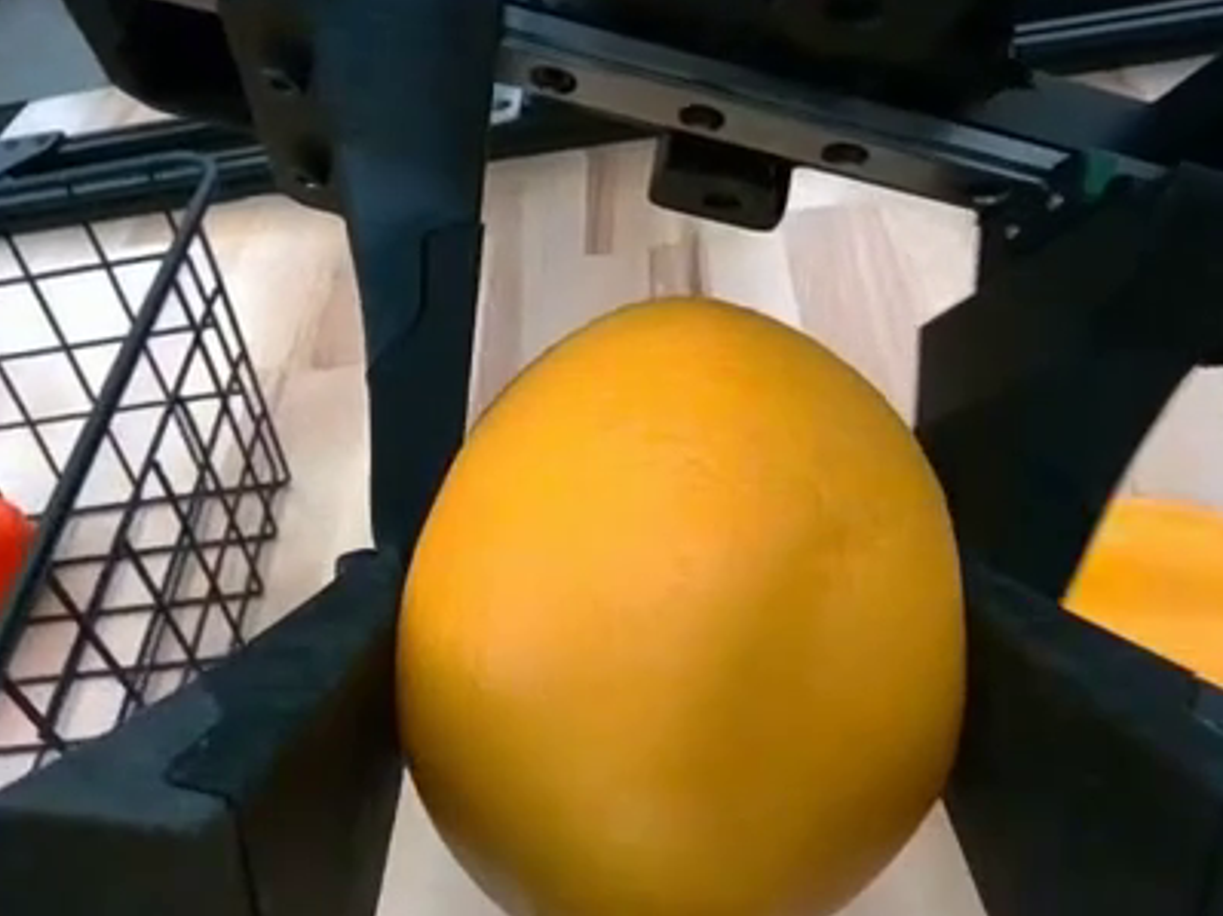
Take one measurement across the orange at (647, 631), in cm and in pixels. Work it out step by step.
Real size ≈ 4.9 cm
Edges: (400, 631), (963, 631)
Size in pixels = 963 - 400 = 563 px
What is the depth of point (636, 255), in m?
0.444
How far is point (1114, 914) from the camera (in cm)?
7.1
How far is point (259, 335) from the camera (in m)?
0.450
